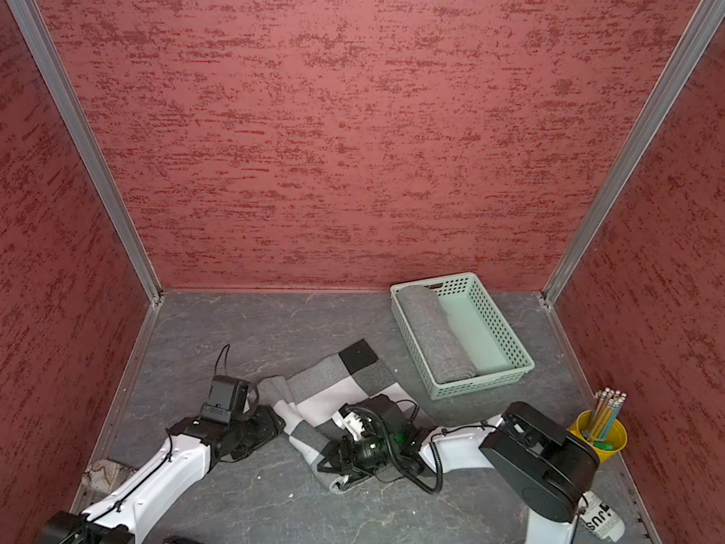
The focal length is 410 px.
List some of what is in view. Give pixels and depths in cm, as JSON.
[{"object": "grey knitted scarf", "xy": [424, 307], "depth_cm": 108.8}]
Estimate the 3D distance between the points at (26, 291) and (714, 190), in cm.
124.8
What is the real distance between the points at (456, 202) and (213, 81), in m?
0.606
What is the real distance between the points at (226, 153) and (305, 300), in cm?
45.0
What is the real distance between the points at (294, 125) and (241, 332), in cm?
54.3
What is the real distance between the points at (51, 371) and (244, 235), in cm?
54.6
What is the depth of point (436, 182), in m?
0.985
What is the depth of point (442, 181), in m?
0.980
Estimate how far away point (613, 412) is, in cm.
81.2
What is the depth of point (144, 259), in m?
1.167
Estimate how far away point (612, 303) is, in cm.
100.9
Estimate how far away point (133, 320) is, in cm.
116.4
